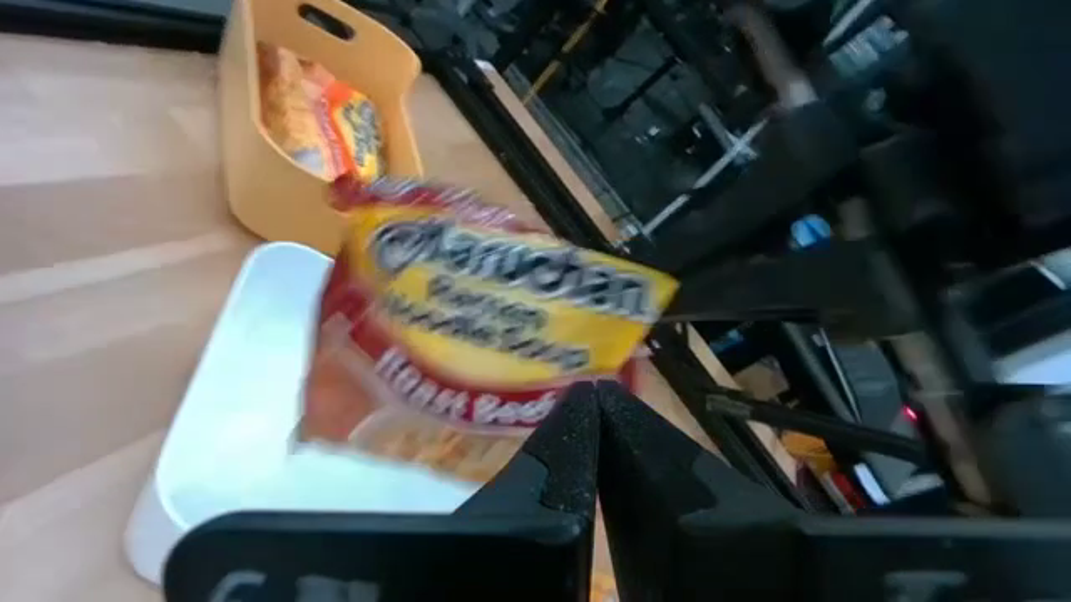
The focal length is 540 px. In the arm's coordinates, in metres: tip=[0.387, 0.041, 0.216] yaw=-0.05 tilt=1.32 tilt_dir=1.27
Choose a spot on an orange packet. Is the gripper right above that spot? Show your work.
Orange packet: at (327, 122)
Where the gripper would land: below the picture
Error right in the picture ≈ -0.072 m
Error up in the picture ≈ 0.301 m
Picture right, in the arm's axes = (cos(yaw), sin(yaw)) = (cos(-0.05), sin(-0.05)) = (0.999, -0.050)
Picture up, in the arm's axes = (-sin(yaw), cos(yaw)) = (0.050, 0.999)
Move = error right × picture right + error up × picture up = -0.072 × (0.999, -0.050) + 0.301 × (0.050, 0.999) = (-0.057, 0.304) m
Goal = tip + move = (0.387, 0.041) + (-0.057, 0.304) = (0.330, 0.345) m
Length of the move = √((-0.057)² + 0.304²) = 0.309 m
Lined up (within 0.02 m)? 0.309 ≥ 0.02, so no
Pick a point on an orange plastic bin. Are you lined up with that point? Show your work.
Orange plastic bin: at (268, 159)
Where the gripper would land: below the picture
Error right in the picture ≈ -0.083 m
Error up in the picture ≈ 0.196 m
Picture right, in the arm's axes = (cos(yaw), sin(yaw)) = (cos(-0.05), sin(-0.05)) = (0.999, -0.050)
Picture up, in the arm's axes = (-sin(yaw), cos(yaw)) = (0.050, 0.999)
Move = error right × picture right + error up × picture up = -0.083 × (0.999, -0.050) + 0.196 × (0.050, 0.999) = (-0.073, 0.200) m
Goal = tip + move = (0.387, 0.041) + (-0.073, 0.200) = (0.314, 0.241) m
Length of the move = √((-0.073)² + 0.200²) = 0.213 m
Lined up (within 0.02 m)? 0.213 ≥ 0.02, so no
